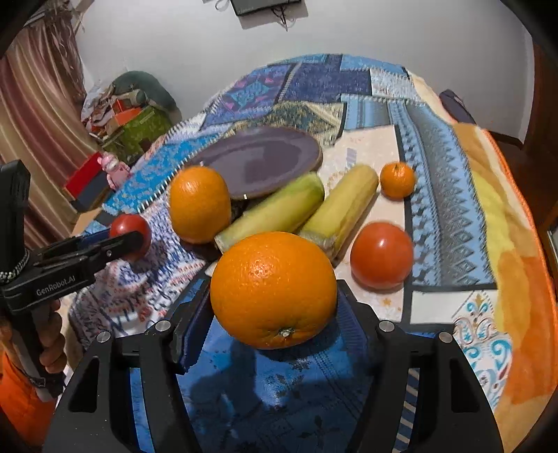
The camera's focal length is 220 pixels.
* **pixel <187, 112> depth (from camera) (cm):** 143.1
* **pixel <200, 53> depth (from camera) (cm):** 103.1
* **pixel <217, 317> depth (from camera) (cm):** 9.7
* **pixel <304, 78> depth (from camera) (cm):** 44.0
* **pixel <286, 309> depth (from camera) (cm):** 8.7
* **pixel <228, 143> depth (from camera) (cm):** 33.4
